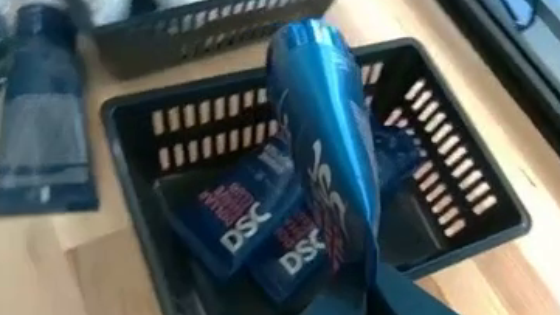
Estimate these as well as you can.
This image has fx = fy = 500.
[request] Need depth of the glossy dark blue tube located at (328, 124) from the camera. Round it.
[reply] 5 inches
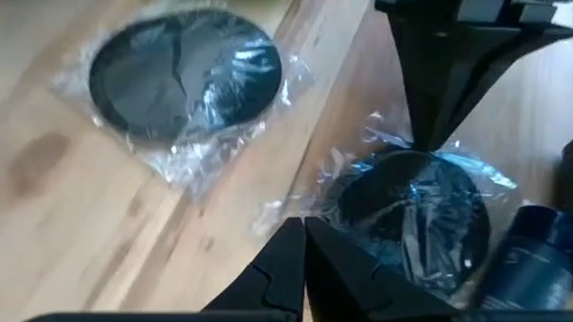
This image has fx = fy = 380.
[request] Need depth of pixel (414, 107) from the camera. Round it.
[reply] 8 inches
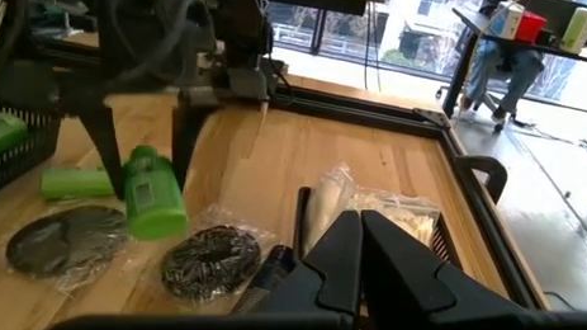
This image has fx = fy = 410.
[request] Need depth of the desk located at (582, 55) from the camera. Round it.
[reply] 81 inches
